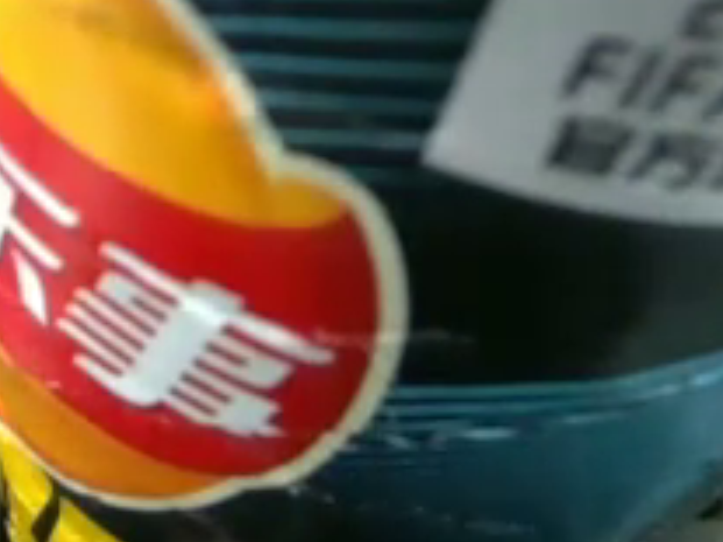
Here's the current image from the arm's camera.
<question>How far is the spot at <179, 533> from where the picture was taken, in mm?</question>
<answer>64 millimetres</answer>
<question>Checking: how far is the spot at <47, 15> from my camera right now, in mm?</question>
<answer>42 millimetres</answer>
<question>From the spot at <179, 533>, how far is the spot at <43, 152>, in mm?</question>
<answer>27 millimetres</answer>
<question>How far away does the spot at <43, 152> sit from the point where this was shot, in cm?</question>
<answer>4.6 centimetres</answer>
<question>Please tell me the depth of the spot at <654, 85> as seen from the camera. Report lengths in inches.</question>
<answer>1.7 inches</answer>
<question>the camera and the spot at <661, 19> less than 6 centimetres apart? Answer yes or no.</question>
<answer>yes</answer>
